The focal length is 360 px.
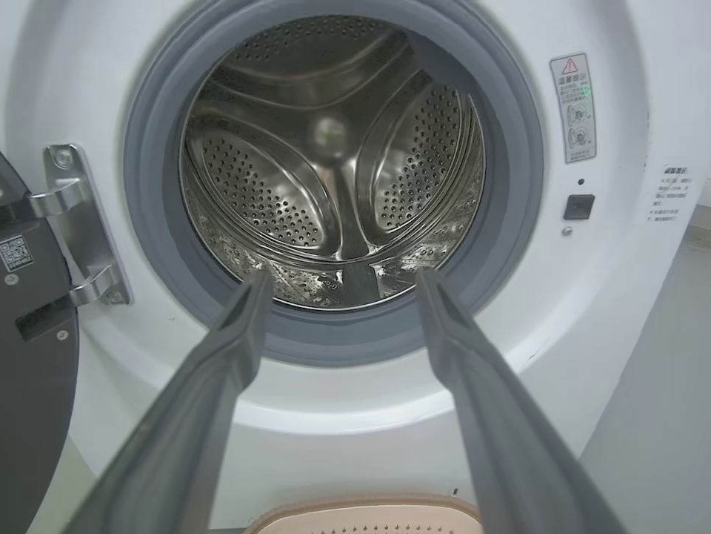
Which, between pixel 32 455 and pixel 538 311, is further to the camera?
pixel 538 311

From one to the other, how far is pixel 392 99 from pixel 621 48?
0.426m

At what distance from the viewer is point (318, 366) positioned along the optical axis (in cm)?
39.1

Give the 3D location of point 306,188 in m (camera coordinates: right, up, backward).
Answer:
(-0.095, 0.148, -0.689)

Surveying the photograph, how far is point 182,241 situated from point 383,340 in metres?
0.218

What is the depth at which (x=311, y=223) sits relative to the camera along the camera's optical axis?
729mm

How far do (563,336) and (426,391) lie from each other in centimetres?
15.5

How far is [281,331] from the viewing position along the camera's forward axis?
1.263 ft

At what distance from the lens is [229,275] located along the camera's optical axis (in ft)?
1.394

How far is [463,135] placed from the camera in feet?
2.182

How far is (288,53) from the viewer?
1.865 ft

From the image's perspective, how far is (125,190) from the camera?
0.284 metres

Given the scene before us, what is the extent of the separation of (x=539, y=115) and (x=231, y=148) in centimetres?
53.6

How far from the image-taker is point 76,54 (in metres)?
0.236

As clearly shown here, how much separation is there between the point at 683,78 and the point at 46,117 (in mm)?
462

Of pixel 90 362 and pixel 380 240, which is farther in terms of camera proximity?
pixel 380 240

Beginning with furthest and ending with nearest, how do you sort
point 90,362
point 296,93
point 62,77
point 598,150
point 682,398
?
point 682,398
point 296,93
point 90,362
point 598,150
point 62,77

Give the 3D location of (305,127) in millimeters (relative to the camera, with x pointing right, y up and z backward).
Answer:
(-89, 244, -634)

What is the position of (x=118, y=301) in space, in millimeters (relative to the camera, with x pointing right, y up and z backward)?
(-220, -32, -333)

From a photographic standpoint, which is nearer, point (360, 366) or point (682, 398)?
point (360, 366)

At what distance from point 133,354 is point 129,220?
0.466 feet

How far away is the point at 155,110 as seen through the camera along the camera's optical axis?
257 millimetres

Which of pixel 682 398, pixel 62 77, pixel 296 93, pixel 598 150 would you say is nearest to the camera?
pixel 62 77
